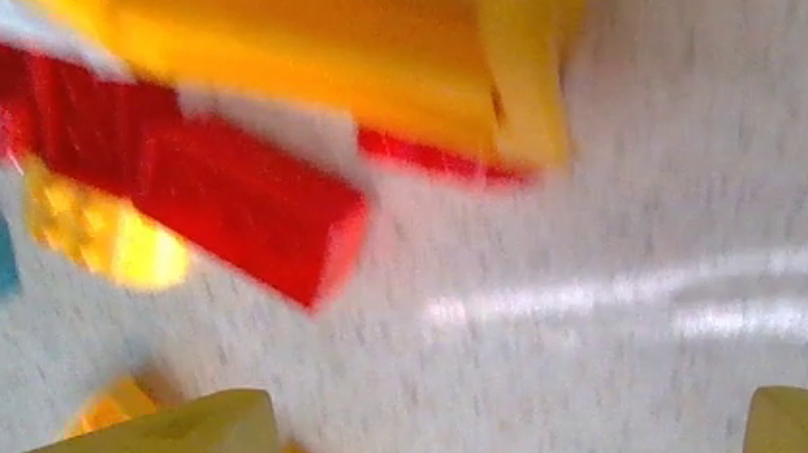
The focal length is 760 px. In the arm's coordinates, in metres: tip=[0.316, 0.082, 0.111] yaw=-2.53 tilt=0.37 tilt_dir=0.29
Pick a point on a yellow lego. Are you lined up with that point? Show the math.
Yellow lego: at (74, 218)
Spot straight below the gripper: (655, 148)
Error right in the image: about -0.181 m
Error up in the image: about -0.038 m
Image right, in the arm's axes = (cos(yaw), sin(yaw)) = (cos(-2.53), sin(-2.53)) = (-0.819, -0.574)
Image up, in the arm's axes = (-sin(yaw), cos(yaw)) = (0.574, -0.819)
Move = error right * image right + error up * image up = -0.181 * (-0.819, -0.574) + (-0.038) * (0.574, -0.819) = (0.126, 0.135) m
Goal = tip + move = (0.316, 0.082) + (0.126, 0.135) = (0.442, 0.217) m
Length of the move = sqrt(0.126^2 + 0.135^2) = 0.185 m
Lined up (within 0.02 m)? 0.185 >= 0.02, so no
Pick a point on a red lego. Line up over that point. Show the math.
Red lego: at (267, 213)
Spot straight below the gripper: (655, 148)
Error right in the image: about -0.101 m
Error up in the image: about -0.023 m
Image right, in the arm's axes = (cos(yaw), sin(yaw)) = (cos(-2.53), sin(-2.53)) = (-0.819, -0.574)
Image up, in the arm's axes = (-sin(yaw), cos(yaw)) = (0.574, -0.819)
Move = error right * image right + error up * image up = -0.101 * (-0.819, -0.574) + (-0.023) * (0.574, -0.819) = (0.070, 0.077) m
Goal = tip + move = (0.316, 0.082) + (0.070, 0.077) = (0.386, 0.159) m
Length of the move = sqrt(0.070^2 + 0.077^2) = 0.104 m
Lined up to begin with (within 0.02 m)? 0.104 >= 0.02, so no
